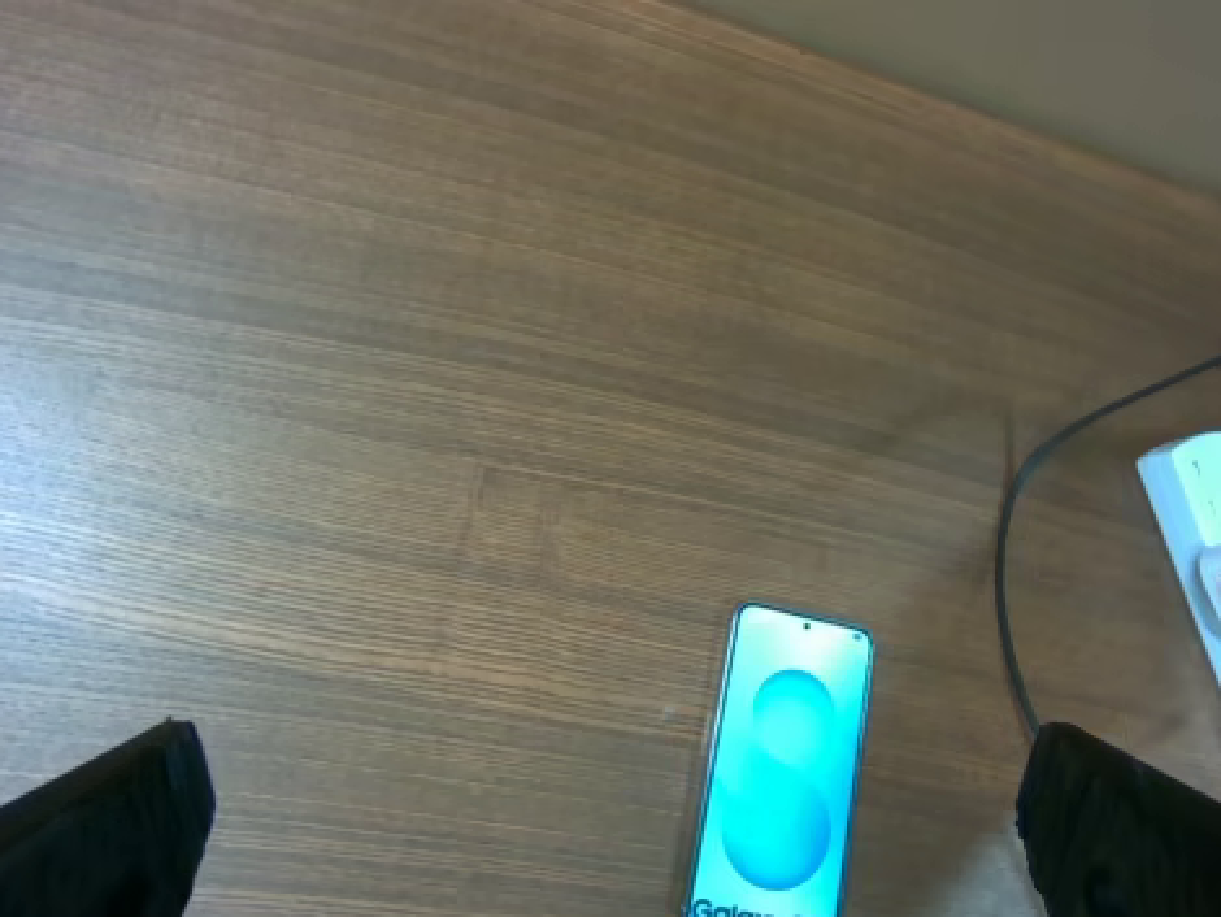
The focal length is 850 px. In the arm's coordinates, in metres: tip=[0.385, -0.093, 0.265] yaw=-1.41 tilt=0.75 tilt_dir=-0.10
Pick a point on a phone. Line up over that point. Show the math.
Phone: at (775, 819)
Where the gripper would land: (463, 713)
Error right in the image ≈ 0.139 m
Error up in the image ≈ -0.045 m
Image right, in the arm's axes = (cos(yaw), sin(yaw)) = (cos(-1.41), sin(-1.41)) = (0.160, -0.987)
Image up, in the arm's axes = (-sin(yaw), cos(yaw)) = (0.987, 0.160)
Move = error right × image right + error up × image up = 0.139 × (0.160, -0.987) + (-0.045) × (0.987, 0.160) = (-0.022, -0.144) m
Target = tip + move = (0.385, -0.093) + (-0.022, -0.144) = (0.363, -0.237) m
Distance to move = √((-0.022)² + (-0.144)²) = 0.146 m
Lined up before moving (within 0.02 m)? 0.146 ≥ 0.02, so no
